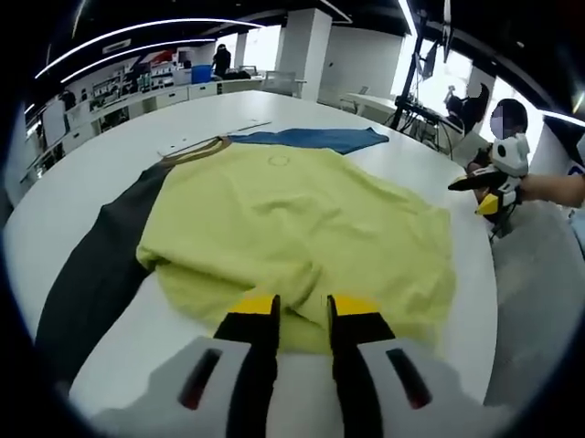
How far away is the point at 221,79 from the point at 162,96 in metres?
0.894

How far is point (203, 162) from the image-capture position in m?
0.247

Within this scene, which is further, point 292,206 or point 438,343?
point 292,206

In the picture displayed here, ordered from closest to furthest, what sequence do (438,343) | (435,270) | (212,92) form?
(438,343) < (435,270) < (212,92)

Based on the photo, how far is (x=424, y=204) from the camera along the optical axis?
263mm

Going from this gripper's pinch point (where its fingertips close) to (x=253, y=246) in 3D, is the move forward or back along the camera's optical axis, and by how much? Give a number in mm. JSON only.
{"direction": "forward", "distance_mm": 40}

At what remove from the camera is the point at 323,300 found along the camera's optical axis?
0.436ft

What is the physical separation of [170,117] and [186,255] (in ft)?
1.983

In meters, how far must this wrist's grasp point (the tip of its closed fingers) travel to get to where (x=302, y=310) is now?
0.019

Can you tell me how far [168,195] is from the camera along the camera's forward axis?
19.6cm

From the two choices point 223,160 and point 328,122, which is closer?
point 223,160

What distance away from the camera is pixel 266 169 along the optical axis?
263mm

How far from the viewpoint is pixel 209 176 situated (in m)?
0.233

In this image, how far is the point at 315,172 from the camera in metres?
0.274

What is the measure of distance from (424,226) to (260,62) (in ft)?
19.538

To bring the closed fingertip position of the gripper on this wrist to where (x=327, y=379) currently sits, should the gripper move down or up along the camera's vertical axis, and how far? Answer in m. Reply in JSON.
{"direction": "down", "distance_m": 0.058}

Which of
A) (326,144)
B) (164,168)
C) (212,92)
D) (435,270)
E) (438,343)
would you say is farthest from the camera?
(212,92)

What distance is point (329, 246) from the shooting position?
0.587ft

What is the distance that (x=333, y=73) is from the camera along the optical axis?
12.584ft

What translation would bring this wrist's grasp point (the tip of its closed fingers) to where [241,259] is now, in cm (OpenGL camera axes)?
(-4.6, 1.4, -2.6)

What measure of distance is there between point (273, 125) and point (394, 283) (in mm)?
422

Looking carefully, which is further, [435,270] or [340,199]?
[340,199]

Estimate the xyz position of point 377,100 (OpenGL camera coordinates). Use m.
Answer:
(0.962, 1.433, -1.966)

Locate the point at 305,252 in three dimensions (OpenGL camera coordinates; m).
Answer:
(0.004, -0.033, -0.169)

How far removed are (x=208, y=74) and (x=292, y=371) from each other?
273.7 cm

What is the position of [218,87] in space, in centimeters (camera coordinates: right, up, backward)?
(-108.2, 168.4, -194.9)

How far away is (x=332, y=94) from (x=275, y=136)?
4.881 metres
